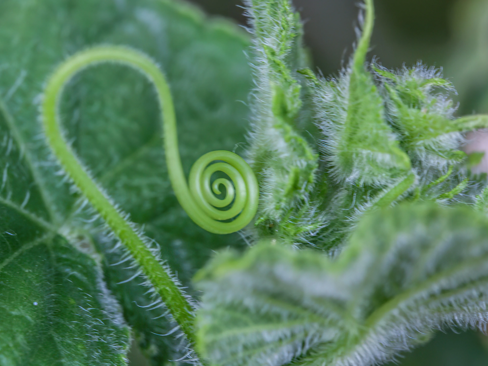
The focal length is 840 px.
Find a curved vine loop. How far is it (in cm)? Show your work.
Pixel: (200, 171)
Edge pixels: (55, 71), (253, 216)
Size in pixels = √((253 - 55)² + (216 - 71)²) = 245 px
True size ≈ 2.6 cm
Distance from the camera = focal length · true size / size in pixels = 840 · 2.6 / 245 = 8.9 cm
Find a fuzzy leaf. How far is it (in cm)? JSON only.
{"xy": [359, 120], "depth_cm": 8.2}
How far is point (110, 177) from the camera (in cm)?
11.6
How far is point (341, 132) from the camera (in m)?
0.085
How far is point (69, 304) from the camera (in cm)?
9.3
